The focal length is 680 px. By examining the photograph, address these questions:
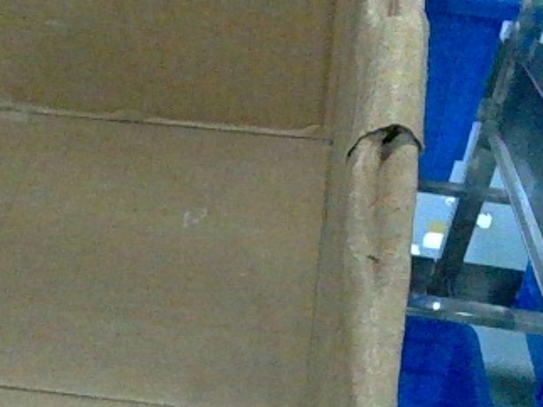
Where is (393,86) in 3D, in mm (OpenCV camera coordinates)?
(17, -16, 98)

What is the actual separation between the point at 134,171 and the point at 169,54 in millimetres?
57

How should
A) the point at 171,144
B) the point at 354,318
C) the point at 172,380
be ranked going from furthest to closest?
1. the point at 171,144
2. the point at 172,380
3. the point at 354,318

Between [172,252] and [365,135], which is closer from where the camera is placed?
[365,135]

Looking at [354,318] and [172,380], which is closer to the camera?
[354,318]

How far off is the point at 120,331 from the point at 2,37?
0.142m

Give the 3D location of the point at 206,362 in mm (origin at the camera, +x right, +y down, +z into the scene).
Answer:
(-26, 64, 267)

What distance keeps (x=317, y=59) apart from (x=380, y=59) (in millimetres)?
200

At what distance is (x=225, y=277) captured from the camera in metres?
0.292

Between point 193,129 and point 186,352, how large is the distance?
0.395 feet

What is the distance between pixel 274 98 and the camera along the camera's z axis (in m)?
0.321

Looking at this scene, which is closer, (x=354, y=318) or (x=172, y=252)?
(x=354, y=318)

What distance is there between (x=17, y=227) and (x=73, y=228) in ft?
0.083

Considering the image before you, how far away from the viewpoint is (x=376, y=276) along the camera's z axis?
8.0cm

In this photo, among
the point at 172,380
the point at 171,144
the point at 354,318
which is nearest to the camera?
the point at 354,318

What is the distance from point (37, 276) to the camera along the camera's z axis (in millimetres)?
291

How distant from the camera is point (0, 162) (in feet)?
1.079

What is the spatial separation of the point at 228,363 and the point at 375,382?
200mm

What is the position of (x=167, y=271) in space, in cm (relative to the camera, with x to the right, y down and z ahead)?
(-4.5, 3.0, 29.3)

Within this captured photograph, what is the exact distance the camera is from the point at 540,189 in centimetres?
70.7

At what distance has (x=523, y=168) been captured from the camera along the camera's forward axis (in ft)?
2.549

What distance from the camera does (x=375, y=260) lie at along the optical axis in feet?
0.269

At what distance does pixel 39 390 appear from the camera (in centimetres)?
25.8
